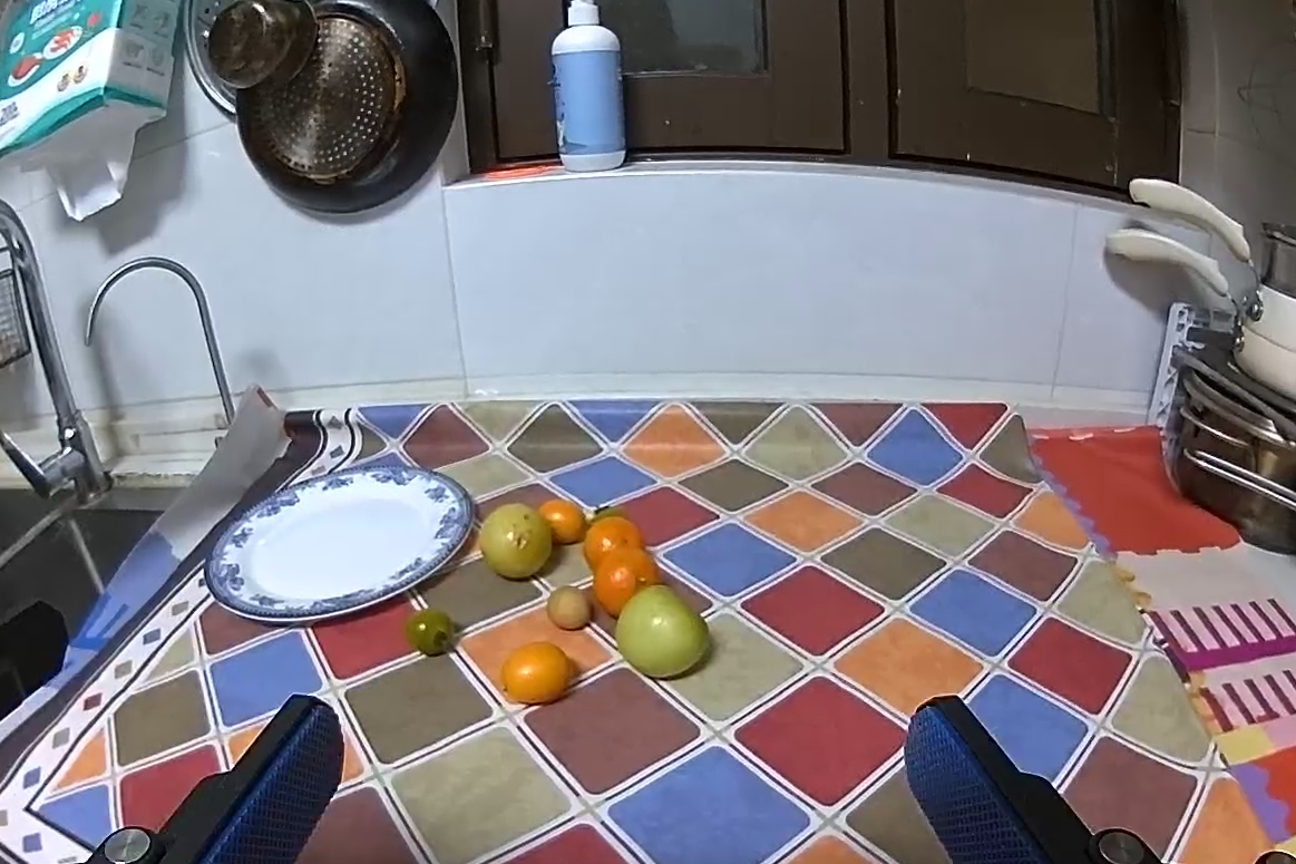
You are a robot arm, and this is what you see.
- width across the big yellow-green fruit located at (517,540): 49mm.
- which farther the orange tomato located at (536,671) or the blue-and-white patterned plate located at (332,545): The blue-and-white patterned plate.
